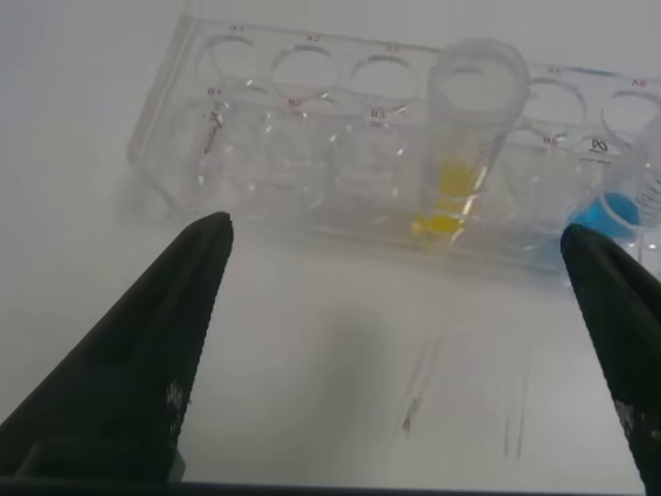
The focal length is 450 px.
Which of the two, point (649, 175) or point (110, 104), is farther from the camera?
point (110, 104)

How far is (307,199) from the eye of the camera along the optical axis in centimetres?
25.6

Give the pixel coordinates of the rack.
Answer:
(415,163)

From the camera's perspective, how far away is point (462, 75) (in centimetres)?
14.4

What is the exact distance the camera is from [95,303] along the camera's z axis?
25.1 centimetres

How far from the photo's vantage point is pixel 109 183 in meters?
0.277

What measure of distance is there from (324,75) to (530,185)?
0.145 metres

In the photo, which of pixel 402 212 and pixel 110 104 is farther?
pixel 110 104

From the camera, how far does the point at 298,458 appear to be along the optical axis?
21.4 centimetres

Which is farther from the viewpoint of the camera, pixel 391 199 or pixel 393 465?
pixel 391 199

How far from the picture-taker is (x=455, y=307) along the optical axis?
23.1cm

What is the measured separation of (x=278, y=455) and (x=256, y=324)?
0.214 ft

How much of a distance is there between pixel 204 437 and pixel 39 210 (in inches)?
6.63

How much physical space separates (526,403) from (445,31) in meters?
0.236

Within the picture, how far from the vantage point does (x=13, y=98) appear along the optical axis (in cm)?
30.5

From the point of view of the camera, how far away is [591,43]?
0.922ft

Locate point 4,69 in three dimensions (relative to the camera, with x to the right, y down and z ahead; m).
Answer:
(-0.219, -0.120, 0.314)

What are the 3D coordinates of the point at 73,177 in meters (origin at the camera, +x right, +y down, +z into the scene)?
(-0.155, -0.043, 0.280)
